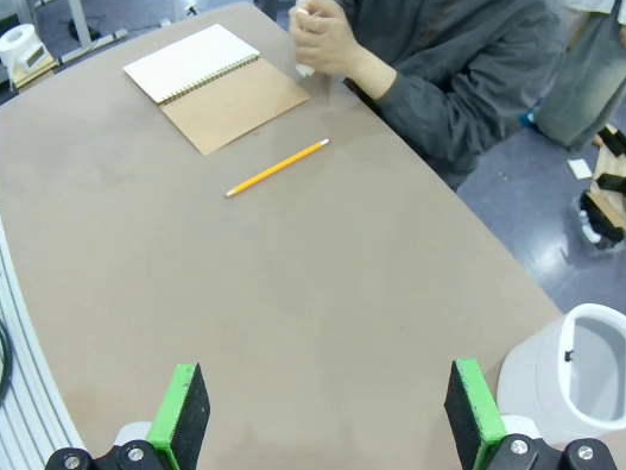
point (113, 431) or point (443, 144) nearer to camera point (113, 431)
What depth would a depth sensor at the camera report for point (31, 419) in cm? 51.8
Distance of point (80, 39) from the lens in cm? 196.6
Of point (143, 220) and point (567, 123), is the latter farther from the camera? True or false? true
How far away from the viewer does point (221, 127) sit in cm? 63.7
How far is point (80, 39) to point (31, 419) in cm? 215.8
If you measured straight from point (143, 220) to point (221, 127) with a ruler, what would you get in cm? 19.1
Distance, point (113, 431) to point (443, 144) in cm? 61.5
